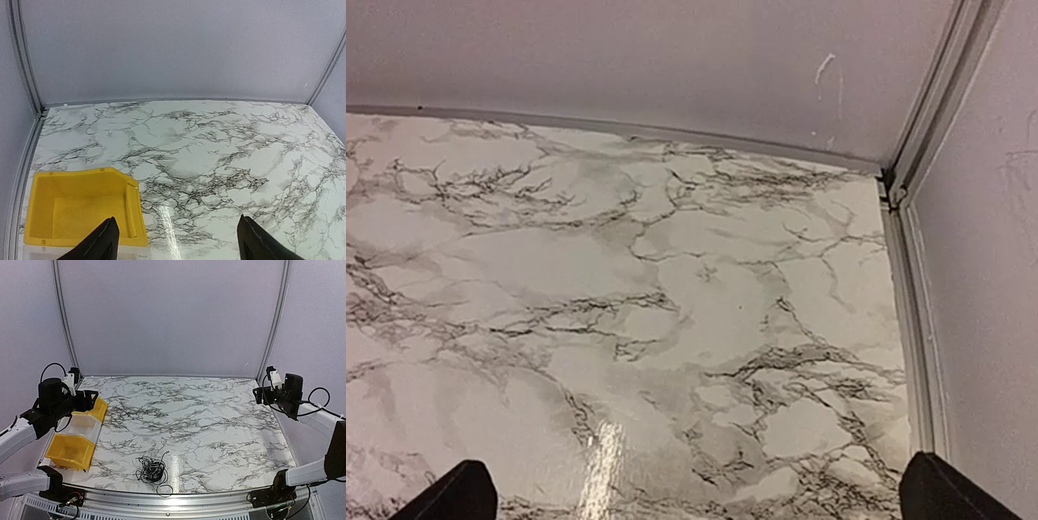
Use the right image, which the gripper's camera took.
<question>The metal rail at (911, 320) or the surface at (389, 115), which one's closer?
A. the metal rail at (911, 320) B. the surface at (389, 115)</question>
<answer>A</answer>
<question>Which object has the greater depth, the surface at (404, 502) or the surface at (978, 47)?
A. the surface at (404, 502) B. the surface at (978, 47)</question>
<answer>B</answer>
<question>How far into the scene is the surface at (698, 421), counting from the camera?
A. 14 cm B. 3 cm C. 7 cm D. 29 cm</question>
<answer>D</answer>
